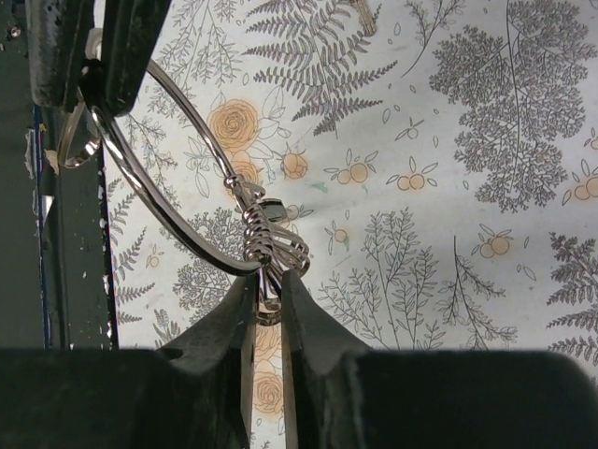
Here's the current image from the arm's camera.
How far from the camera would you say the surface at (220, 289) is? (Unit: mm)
282 millimetres.
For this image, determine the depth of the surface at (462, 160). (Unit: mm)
256 millimetres.
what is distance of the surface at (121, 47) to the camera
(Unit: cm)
7.7 centimetres.
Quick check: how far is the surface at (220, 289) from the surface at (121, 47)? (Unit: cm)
22.1 centimetres.
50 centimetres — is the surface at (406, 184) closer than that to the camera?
Yes.
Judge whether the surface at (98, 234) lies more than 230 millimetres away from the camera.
Yes.
